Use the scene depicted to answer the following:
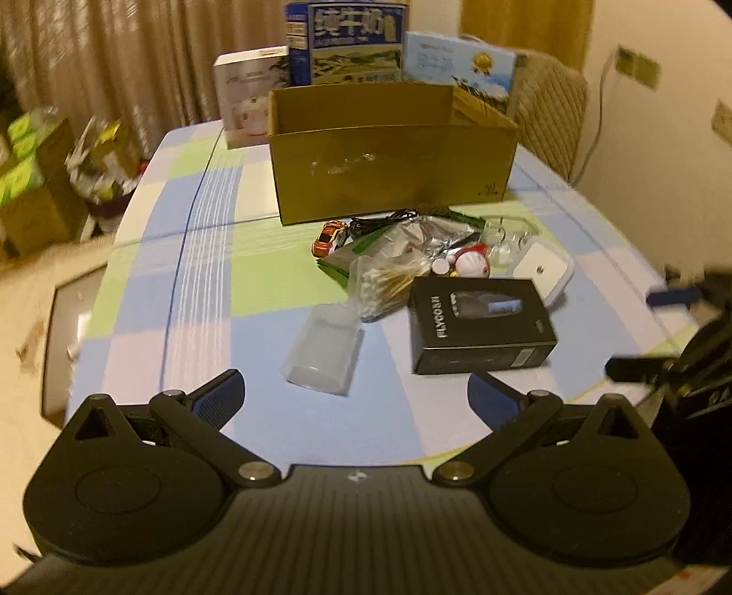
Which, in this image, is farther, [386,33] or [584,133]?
[584,133]

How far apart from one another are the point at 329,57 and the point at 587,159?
0.90 metres

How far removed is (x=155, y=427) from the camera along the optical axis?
77 millimetres

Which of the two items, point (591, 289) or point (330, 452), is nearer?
point (330, 452)

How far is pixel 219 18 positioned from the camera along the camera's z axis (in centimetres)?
107.5

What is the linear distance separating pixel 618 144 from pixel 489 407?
113.1 cm

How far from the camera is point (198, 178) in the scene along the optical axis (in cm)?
53.3

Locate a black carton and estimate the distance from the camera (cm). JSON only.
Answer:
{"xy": [480, 327], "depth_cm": 27.4}

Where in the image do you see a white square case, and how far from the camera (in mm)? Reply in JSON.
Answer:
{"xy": [542, 267], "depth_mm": 332}

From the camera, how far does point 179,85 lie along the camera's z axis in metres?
1.23

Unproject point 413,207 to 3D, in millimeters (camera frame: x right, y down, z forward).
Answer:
(79, -115, 463)

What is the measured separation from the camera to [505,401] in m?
0.10

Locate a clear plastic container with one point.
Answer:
(322, 349)

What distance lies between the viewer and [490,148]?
1.352 feet

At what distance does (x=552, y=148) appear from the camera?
92.6 centimetres

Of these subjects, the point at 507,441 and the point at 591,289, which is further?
the point at 591,289

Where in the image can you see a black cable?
(378, 223)

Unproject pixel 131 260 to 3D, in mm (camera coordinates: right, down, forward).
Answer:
(-311, -41, 395)

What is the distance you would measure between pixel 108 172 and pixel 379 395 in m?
1.17

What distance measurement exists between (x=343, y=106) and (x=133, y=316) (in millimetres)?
459

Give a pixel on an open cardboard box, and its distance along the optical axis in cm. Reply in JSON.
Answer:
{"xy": [388, 151], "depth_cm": 38.9}

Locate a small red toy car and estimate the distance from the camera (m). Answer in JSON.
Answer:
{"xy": [329, 235], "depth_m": 0.395}

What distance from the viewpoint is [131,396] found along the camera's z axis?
0.27m
